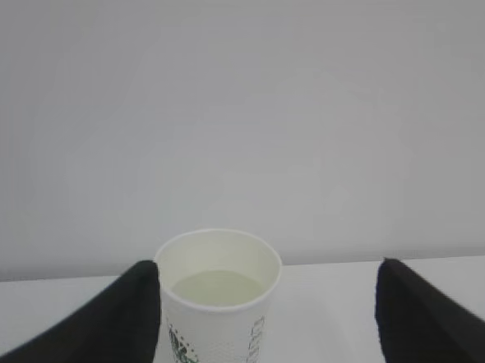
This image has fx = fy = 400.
From the end effector fingertips to the cup at (218, 329) it is 0.13 m.
